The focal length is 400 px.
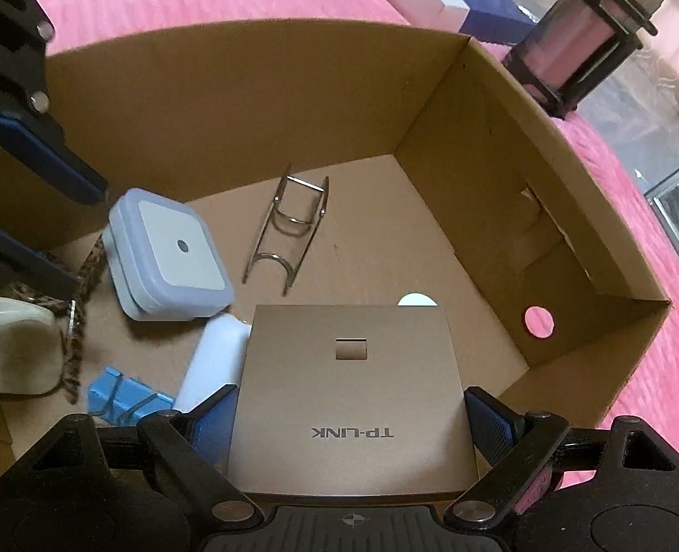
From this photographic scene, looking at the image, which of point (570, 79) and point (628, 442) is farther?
point (570, 79)

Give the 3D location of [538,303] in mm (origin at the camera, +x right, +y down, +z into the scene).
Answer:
(128, 17, 245)

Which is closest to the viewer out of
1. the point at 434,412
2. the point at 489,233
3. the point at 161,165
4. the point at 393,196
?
the point at 434,412

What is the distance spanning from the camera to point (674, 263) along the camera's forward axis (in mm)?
449

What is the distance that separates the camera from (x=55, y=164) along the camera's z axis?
0.103 metres

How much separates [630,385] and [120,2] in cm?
59.2

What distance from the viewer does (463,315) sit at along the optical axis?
26.3cm

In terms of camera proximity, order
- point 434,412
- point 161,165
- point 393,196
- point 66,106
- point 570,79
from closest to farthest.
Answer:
point 434,412 → point 66,106 → point 161,165 → point 393,196 → point 570,79

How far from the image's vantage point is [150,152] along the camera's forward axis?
193 millimetres

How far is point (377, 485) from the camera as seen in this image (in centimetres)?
10.0

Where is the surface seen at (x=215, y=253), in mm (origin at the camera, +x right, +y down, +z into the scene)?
(-66, -12, 212)

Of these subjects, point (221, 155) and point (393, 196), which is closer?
point (221, 155)

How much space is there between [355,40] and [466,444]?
198mm

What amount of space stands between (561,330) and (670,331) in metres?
0.268

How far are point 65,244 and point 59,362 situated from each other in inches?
2.84

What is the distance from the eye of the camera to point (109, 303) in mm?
190

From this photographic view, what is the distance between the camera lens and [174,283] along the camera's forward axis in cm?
16.7

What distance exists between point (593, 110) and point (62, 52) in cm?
77.9

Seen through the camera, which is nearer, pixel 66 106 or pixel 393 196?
pixel 66 106

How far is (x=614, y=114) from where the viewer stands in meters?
0.669

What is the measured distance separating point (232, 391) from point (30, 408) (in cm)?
12.6

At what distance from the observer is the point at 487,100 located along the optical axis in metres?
0.231

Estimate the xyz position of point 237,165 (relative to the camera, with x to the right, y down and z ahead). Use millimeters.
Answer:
(-61, -67, 238)
